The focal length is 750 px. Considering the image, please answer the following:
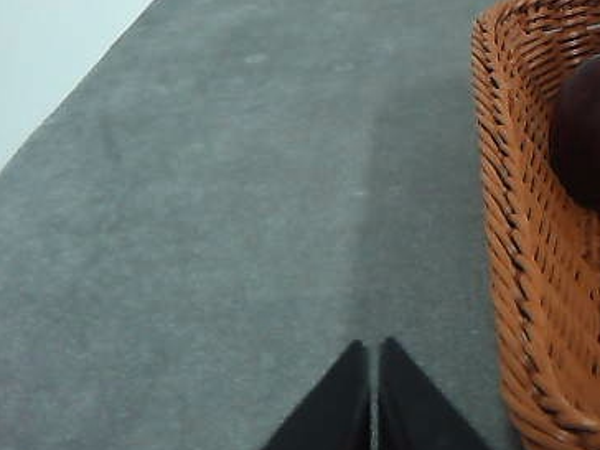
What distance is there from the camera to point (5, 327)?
14.04 inches

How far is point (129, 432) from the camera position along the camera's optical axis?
0.941ft

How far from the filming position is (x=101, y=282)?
14.44 inches

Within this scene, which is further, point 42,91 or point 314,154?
point 42,91

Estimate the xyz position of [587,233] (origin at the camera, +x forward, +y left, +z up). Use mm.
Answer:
(298, -118, -4)

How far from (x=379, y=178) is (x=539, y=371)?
20.7 centimetres

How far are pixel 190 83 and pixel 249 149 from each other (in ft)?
0.411

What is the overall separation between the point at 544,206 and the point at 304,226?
0.130 metres

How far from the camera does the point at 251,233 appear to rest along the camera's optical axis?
0.371 m

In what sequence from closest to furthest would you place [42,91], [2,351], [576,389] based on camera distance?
1. [576,389]
2. [2,351]
3. [42,91]

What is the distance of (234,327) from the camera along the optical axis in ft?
1.048

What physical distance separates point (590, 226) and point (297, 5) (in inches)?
16.20

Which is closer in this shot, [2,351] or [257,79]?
[2,351]

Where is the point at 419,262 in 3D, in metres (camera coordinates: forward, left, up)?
(0.324, -0.052, -0.017)

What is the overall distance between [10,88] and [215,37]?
0.313 m

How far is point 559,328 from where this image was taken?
8.67 inches

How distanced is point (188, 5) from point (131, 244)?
0.394 meters

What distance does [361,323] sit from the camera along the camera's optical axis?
303mm

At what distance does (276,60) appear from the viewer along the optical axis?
0.544m

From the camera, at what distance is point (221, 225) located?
38.3 cm

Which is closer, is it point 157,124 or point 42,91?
point 157,124

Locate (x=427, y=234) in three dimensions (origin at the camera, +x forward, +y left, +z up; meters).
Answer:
(0.339, -0.058, -0.005)

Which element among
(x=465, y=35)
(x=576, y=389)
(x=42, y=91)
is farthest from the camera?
(x=42, y=91)
